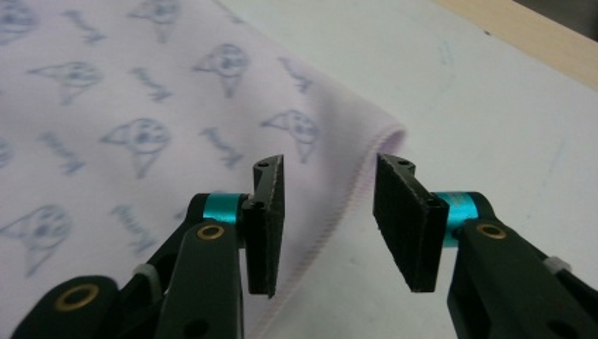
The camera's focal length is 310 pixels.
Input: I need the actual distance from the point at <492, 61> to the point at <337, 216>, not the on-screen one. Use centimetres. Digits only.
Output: 15
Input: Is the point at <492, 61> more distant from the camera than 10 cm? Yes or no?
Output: Yes
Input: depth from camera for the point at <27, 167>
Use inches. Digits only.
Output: 6
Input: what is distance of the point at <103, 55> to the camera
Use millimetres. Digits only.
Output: 185
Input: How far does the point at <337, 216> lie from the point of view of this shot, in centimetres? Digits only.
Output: 15
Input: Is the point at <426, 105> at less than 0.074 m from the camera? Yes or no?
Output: No
